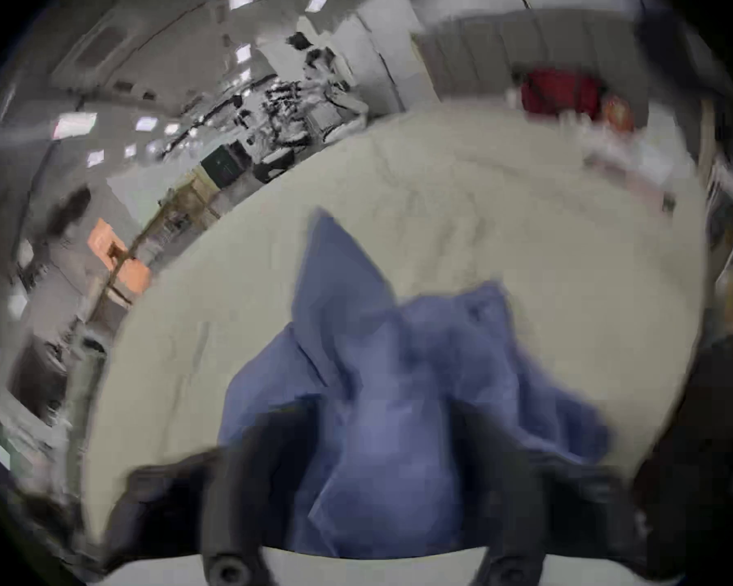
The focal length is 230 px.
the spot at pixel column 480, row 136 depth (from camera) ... 37.4 cm
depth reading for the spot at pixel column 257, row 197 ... 75.7 cm
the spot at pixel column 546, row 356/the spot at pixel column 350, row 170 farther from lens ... the spot at pixel column 350, row 170
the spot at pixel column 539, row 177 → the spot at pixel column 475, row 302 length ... 23.0 cm
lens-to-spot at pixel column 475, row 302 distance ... 17.5 cm
